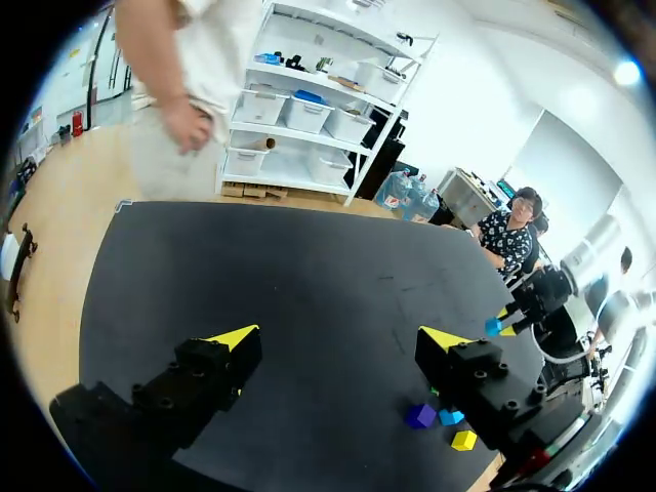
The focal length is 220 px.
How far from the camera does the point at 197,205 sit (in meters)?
0.33

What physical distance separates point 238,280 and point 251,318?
0.200 feet

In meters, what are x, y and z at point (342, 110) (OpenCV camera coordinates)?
(0.035, -0.992, 1.296)

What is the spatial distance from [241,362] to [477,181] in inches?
119.84

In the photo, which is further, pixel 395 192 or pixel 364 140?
pixel 395 192

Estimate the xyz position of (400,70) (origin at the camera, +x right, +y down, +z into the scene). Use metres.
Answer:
(0.433, -1.252, 1.062)

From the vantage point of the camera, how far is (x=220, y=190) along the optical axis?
136.7 cm

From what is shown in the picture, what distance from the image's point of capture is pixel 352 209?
1.87 metres

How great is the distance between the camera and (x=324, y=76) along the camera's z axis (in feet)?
3.45

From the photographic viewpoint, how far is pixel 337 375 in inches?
10.00

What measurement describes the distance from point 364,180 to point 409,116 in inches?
34.35

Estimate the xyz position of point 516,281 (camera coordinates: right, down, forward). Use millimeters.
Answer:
(1905, 330, 1712)

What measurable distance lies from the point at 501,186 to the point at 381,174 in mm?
2017

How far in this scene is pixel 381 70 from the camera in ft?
3.34

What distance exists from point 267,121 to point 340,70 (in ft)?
2.22

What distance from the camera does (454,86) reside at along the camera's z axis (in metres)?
1.56

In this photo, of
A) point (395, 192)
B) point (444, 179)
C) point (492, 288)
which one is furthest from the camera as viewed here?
point (444, 179)

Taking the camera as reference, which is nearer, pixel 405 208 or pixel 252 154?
pixel 252 154

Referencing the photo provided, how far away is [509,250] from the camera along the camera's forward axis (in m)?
0.99

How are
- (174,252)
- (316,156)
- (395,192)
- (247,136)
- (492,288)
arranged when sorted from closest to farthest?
1. (174,252)
2. (492,288)
3. (247,136)
4. (316,156)
5. (395,192)

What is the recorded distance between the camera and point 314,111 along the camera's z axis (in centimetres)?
117.0

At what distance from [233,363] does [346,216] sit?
0.45 metres

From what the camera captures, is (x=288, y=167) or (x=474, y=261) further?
(x=288, y=167)
